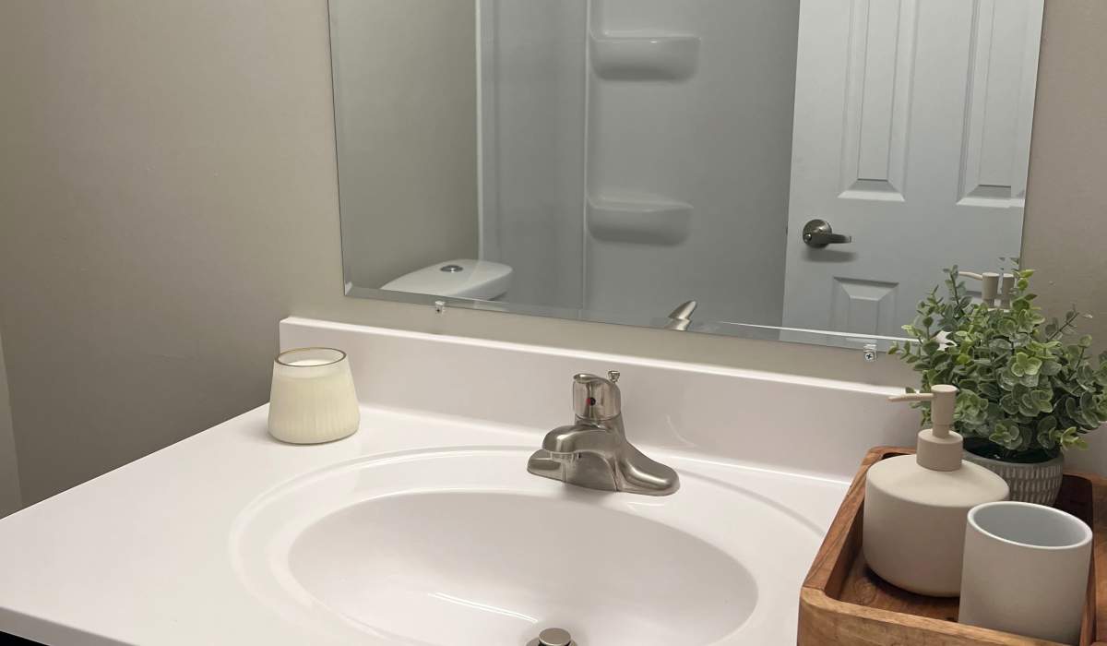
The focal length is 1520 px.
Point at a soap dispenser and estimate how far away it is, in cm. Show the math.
Pixel: (925, 506)
Edge pixels: (906, 587), (952, 386)
Size in pixels = sqrt((952 - 906)^2 + (587 - 386)^2) = 206 px
Physical size ≈ 15.8 cm
Depth = focal length * physical size / size in pixels = 1520 * 15.8 / 206 = 116.6 cm
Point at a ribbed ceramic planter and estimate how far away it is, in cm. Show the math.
Pixel: (1026, 478)
Edge pixels: (964, 458), (1059, 486)
Size in pixels = sqrt((1059 - 964)^2 + (486 - 458)^2) = 99 px
Physical size ≈ 8.1 cm
Depth = focal length * physical size / size in pixels = 1520 * 8.1 / 99 = 124.4 cm
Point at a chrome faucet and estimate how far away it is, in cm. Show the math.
Pixel: (599, 446)
Edge pixels: (572, 407), (668, 495)
Size in pixels = sqrt((668 - 572)^2 + (495 - 407)^2) = 130 px
Physical size ≈ 12.1 cm
Depth = focal length * physical size / size in pixels = 1520 * 12.1 / 130 = 141.5 cm
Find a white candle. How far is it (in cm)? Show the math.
Pixel: (312, 397)
Edge pixels: (310, 443), (315, 348)
Size in pixels = sqrt((315 - 310)^2 + (443 - 348)^2) = 95 px
Physical size ≈ 9.6 cm
Depth = focal length * physical size / size in pixels = 1520 * 9.6 / 95 = 153.6 cm
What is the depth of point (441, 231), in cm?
158.2
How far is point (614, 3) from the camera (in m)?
1.437
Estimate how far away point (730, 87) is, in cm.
141.0
